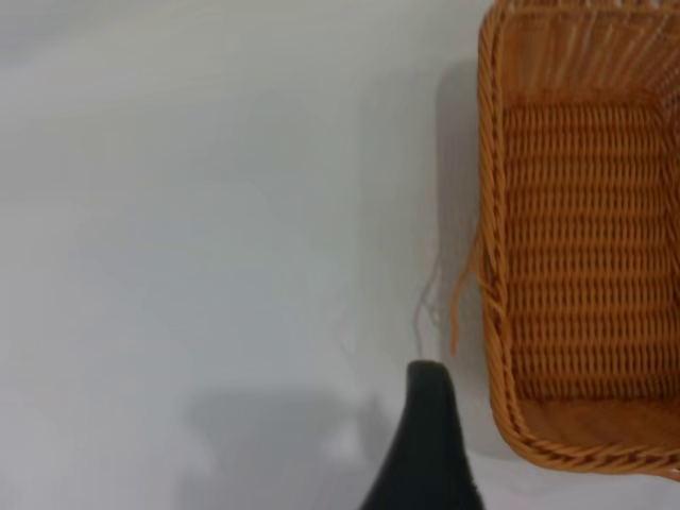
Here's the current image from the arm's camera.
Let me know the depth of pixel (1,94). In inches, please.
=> That's 19.8 in.
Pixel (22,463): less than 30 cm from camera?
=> No
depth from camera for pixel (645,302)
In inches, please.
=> The camera is 18.6 in from pixel (645,302).
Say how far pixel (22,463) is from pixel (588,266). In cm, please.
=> I'd say 41.4 cm.
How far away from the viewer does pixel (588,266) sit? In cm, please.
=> It's about 47.7 cm away.
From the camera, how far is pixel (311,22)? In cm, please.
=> It's 53.3 cm away.
